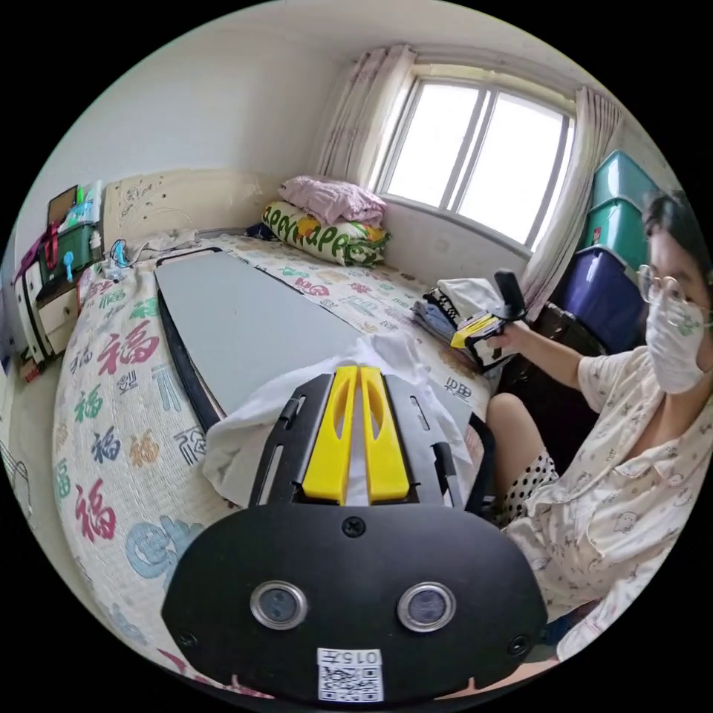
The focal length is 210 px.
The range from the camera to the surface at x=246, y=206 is 192.1 cm.
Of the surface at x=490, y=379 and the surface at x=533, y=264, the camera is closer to the surface at x=490, y=379.
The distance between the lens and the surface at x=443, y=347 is 104.7 cm.
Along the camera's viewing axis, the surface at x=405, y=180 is 196.2 cm out.
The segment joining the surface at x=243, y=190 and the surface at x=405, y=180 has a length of 200.4 cm.
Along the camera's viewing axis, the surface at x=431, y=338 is 109.4 cm out.
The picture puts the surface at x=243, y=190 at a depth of 177.0 cm.
